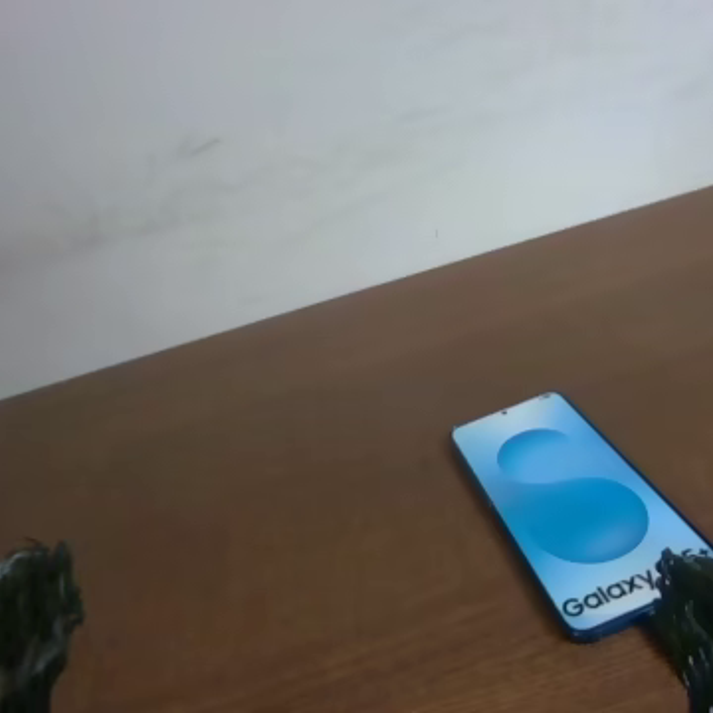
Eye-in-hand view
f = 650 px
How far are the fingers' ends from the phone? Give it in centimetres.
About 23.8 centimetres.
